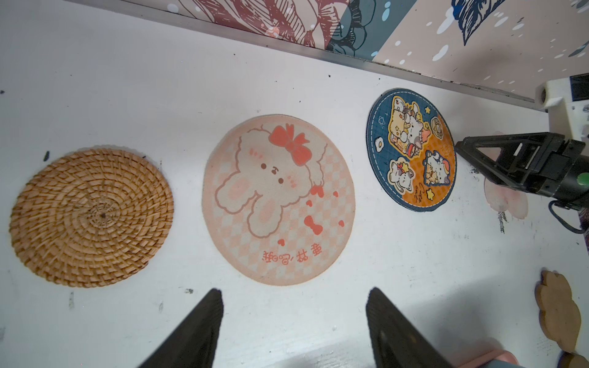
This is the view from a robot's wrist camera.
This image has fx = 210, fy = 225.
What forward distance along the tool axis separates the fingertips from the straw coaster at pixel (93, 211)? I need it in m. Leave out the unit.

0.081

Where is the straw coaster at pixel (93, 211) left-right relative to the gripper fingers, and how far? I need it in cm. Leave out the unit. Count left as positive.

16.8

